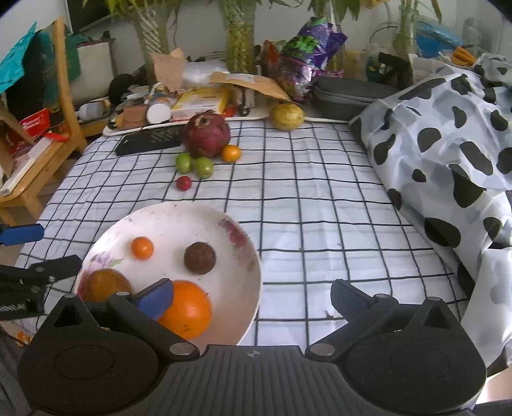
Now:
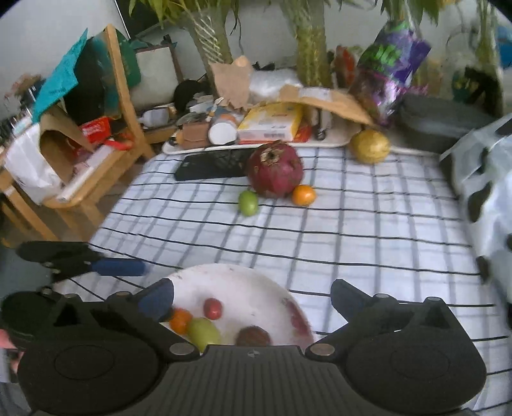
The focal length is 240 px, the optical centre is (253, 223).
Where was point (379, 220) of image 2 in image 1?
[297, 168]
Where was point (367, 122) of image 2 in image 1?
[285, 98]
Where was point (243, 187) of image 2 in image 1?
[178, 153]
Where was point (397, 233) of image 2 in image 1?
[313, 175]
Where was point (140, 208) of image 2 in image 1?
[86, 181]
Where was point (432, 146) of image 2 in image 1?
[342, 115]
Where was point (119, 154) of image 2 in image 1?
[57, 145]
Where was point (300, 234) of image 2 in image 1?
[230, 182]
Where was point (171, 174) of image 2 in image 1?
[112, 152]
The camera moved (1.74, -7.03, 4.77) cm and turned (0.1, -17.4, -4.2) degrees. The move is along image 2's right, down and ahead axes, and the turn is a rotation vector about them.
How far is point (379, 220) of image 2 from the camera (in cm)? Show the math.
In image 1: (297, 168)
Lens distortion: too large to triangulate
Depth ≈ 26.8 cm
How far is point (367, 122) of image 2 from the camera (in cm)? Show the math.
In image 1: (285, 98)
Lens distortion: too large to triangulate
Depth ≈ 35.0 cm
